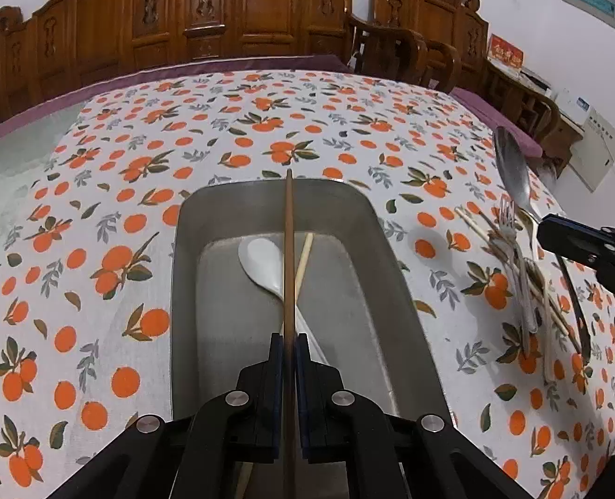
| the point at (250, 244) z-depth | 20 cm |
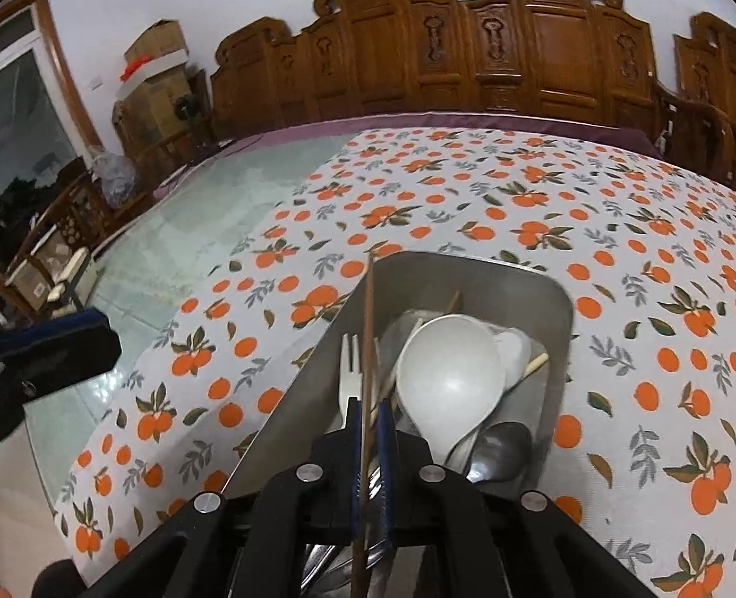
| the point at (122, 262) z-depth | 51 cm |
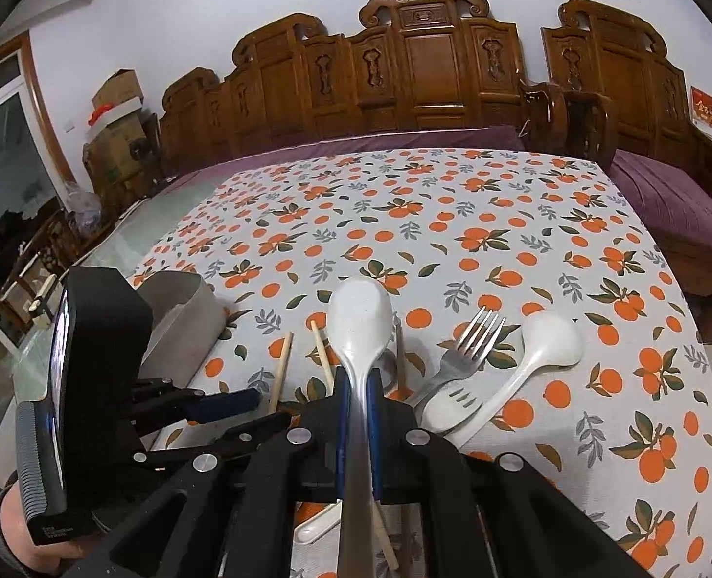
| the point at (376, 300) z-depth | 14 cm |
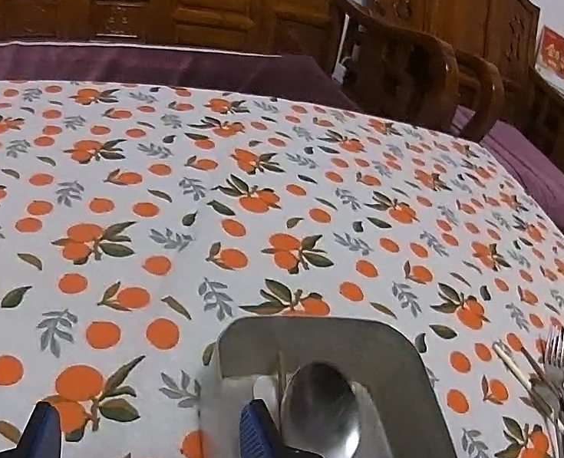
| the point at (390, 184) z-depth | 55 cm |
